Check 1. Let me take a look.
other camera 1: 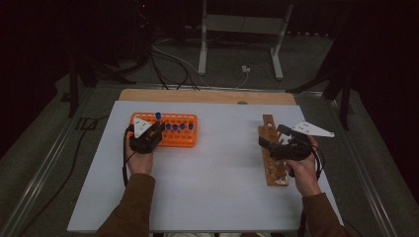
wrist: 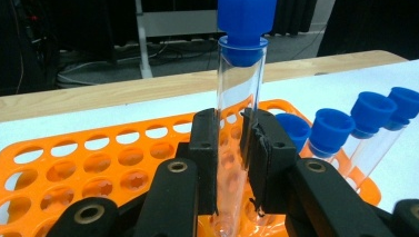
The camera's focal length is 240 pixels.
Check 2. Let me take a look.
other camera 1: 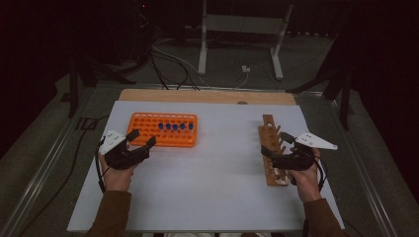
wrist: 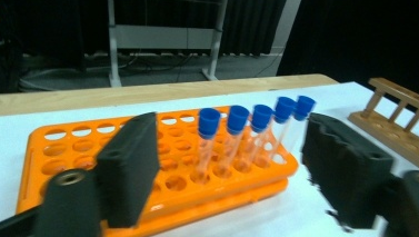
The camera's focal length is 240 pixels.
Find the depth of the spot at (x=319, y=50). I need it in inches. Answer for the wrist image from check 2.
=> around 54.2 inches
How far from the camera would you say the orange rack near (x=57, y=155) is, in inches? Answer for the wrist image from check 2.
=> around 8.1 inches
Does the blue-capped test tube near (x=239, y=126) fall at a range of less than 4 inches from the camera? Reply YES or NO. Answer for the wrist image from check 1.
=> YES
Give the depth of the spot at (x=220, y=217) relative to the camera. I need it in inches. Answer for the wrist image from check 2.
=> around 9.3 inches
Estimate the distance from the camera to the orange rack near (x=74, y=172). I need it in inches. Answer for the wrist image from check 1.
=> around 6.5 inches
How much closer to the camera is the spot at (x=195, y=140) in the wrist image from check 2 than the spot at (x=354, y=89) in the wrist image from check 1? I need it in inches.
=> 4.5 inches
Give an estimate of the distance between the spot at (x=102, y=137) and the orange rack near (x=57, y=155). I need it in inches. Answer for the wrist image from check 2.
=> around 1.6 inches
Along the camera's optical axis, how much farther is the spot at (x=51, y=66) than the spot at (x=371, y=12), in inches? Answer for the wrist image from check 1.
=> around 12.2 inches
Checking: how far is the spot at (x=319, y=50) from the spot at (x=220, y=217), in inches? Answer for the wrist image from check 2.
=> around 54.5 inches
